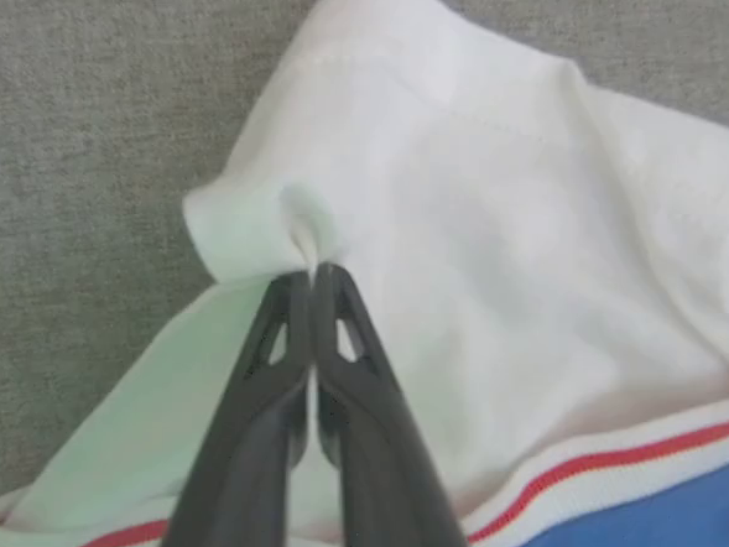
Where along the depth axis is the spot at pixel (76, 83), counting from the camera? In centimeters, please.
9.7 cm.
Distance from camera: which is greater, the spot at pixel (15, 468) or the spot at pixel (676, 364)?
The spot at pixel (676, 364).
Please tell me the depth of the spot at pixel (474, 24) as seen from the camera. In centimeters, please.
11.1 cm.
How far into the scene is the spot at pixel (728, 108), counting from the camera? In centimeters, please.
12.5 cm.
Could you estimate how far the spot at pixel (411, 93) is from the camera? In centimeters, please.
11.5 cm.
